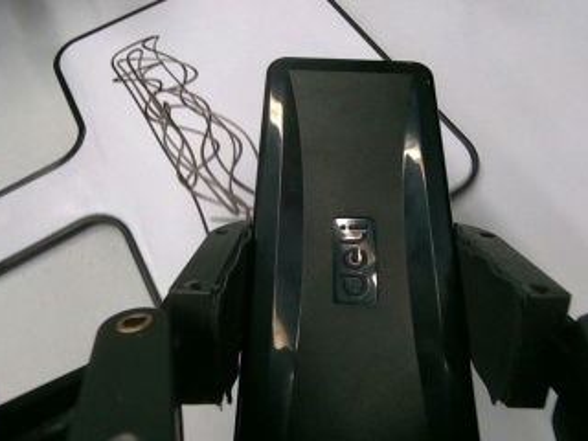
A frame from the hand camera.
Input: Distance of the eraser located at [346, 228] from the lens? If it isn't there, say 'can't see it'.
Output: 8.2cm
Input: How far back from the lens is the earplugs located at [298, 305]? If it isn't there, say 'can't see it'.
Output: can't see it
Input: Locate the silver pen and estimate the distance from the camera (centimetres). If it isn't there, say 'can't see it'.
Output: can't see it
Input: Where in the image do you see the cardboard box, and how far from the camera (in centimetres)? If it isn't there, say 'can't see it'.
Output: can't see it
